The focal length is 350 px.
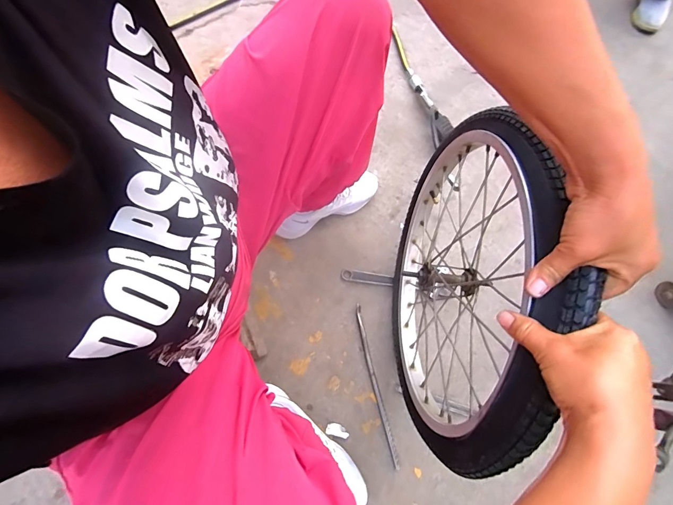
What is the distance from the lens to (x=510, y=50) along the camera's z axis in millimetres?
237

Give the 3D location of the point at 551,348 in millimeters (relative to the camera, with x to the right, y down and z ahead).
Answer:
(169, 76, 276)

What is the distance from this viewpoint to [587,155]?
258 millimetres

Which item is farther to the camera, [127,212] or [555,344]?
[555,344]

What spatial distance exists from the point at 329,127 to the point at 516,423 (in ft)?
1.193

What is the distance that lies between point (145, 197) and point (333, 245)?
611 millimetres

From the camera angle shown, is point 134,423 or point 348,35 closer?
point 134,423

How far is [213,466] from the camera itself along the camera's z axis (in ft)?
0.923

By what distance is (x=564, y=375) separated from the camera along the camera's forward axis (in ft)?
0.837

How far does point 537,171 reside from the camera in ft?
1.148

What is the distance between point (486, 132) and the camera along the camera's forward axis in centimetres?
43.5

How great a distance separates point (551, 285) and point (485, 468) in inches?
7.84

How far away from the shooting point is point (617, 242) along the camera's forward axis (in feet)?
0.877

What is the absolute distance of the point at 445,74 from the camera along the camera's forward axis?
1.035m

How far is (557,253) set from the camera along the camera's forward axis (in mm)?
295

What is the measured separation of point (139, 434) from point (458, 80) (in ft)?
3.665

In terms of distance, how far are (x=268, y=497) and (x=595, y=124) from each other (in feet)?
1.176

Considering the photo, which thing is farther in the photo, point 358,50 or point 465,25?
point 358,50

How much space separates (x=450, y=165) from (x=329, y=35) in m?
0.309

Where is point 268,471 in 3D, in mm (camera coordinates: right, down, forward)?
(-56, 179, 287)

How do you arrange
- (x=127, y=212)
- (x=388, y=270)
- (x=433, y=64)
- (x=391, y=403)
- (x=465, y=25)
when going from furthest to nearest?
(x=433, y=64) → (x=388, y=270) → (x=391, y=403) → (x=465, y=25) → (x=127, y=212)

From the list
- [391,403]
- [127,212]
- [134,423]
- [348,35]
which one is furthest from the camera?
[391,403]

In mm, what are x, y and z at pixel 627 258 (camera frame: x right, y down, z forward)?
(229, 5, 277)
